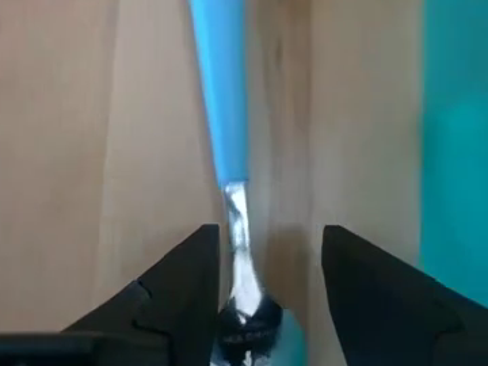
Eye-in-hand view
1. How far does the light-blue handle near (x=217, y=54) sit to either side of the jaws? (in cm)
Left: 1.4 cm
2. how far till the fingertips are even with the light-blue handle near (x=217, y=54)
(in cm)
About 2.1 cm
